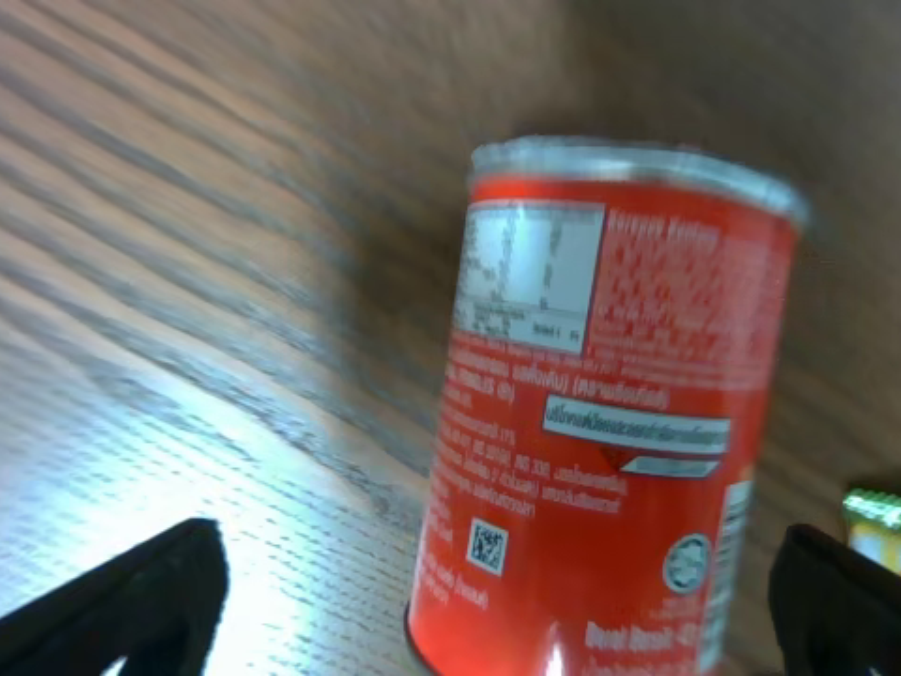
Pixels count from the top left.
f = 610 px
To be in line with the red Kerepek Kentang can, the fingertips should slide 2 centimeters right.
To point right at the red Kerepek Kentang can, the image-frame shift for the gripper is up.
